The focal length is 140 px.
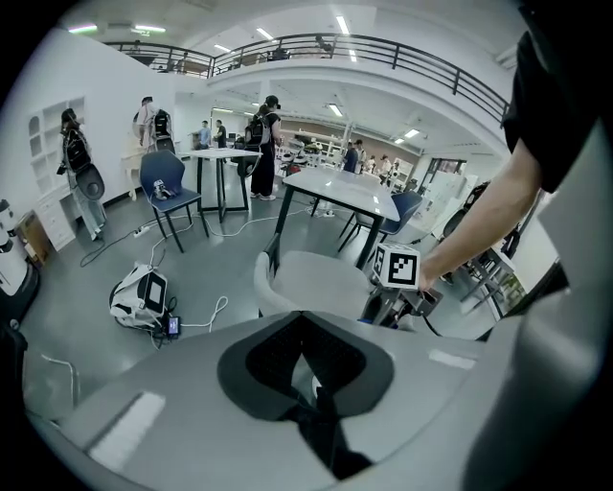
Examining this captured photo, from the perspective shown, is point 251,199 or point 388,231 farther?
point 251,199

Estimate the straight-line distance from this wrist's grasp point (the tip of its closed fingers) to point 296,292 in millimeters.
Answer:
455

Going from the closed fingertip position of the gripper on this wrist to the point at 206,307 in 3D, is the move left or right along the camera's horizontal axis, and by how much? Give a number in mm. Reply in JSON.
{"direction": "left", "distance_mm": 631}

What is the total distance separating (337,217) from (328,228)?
17.32 inches

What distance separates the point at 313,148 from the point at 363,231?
221.5 cm

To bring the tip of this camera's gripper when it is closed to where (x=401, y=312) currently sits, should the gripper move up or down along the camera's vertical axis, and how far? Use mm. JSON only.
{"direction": "down", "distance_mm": 70}

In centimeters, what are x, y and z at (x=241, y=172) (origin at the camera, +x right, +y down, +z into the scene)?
(-70.1, -82.8, 147.0)

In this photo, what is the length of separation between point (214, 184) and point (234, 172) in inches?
44.76

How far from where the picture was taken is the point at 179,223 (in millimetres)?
1318

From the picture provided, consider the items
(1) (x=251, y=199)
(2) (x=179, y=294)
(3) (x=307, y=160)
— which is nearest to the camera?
(2) (x=179, y=294)

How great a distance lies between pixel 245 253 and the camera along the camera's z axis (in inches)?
48.31

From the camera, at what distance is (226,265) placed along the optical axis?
42.61 inches

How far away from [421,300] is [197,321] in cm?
104.8

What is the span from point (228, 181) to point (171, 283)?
2.42m

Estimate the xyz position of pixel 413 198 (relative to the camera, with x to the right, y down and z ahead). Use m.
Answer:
(0.985, -0.413, 1.085)

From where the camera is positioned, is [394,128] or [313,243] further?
[394,128]

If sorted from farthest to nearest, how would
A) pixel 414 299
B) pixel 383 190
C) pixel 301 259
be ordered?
pixel 383 190 → pixel 301 259 → pixel 414 299

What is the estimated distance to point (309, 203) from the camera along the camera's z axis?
2.33 m

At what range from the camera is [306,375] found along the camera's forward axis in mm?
620

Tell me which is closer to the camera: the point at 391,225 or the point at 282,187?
the point at 391,225

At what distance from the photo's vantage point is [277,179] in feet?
10.23

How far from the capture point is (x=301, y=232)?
1642 millimetres

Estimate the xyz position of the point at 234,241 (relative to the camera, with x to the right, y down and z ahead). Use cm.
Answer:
(-67.0, -3.6, 131.8)

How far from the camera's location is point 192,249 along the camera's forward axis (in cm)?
110.8

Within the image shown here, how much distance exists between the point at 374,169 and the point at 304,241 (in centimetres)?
442.5

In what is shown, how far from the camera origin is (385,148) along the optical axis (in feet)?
12.65

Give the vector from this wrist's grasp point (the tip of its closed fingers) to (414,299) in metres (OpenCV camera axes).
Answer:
(0.185, 0.042, 0.097)
